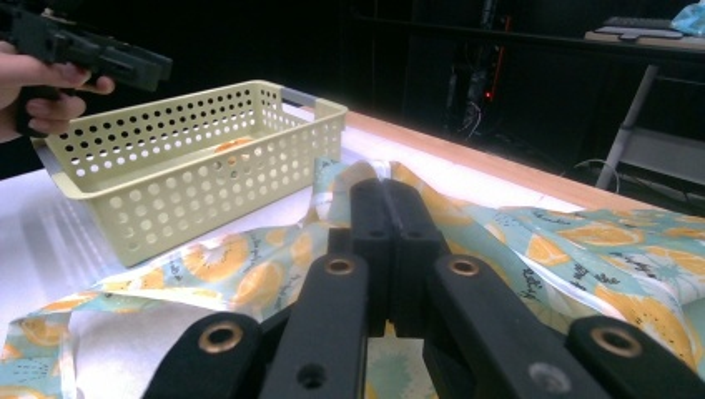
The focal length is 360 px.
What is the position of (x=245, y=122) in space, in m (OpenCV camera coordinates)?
(-0.167, -0.121, 0.566)

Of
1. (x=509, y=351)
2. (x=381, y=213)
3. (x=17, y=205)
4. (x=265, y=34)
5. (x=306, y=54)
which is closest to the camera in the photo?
(x=509, y=351)

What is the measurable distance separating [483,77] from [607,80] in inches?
23.21

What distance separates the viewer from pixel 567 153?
5.215 ft

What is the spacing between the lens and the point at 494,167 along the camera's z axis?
0.49 m

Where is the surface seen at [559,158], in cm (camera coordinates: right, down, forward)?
(94.3, -18.5, 163.3)

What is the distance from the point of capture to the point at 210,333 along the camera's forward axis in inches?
2.26

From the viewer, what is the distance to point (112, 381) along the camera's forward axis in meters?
0.23

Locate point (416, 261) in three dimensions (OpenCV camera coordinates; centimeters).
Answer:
(1.4, 1.4, 8.0)

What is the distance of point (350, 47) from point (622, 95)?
1.07m

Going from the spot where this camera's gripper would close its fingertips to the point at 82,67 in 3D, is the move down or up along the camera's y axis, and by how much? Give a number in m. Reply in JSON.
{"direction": "up", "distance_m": 0.113}

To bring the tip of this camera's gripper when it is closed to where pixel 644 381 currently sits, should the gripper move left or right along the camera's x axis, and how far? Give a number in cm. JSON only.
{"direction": "right", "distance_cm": 3.0}

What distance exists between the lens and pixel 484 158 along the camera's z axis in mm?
519

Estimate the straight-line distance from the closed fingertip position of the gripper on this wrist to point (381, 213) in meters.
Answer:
0.02

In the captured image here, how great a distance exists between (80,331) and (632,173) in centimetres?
179.1

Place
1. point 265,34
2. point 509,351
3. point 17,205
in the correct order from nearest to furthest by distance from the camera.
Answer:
point 509,351
point 17,205
point 265,34

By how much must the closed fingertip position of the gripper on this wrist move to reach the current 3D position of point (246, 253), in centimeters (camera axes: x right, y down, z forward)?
(-8.7, 3.4, 15.8)

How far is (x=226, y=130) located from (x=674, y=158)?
5.101ft

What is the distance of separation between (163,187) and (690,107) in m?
1.62

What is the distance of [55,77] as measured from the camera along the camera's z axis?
28.8cm

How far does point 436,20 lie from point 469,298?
5.414 ft

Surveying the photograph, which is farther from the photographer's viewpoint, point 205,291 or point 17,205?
point 17,205

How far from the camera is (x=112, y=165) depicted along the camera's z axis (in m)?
0.44

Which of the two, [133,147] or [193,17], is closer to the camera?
[133,147]

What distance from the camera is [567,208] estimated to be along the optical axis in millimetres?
398

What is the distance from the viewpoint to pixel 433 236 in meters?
0.08

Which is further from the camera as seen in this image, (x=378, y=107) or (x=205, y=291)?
(x=378, y=107)
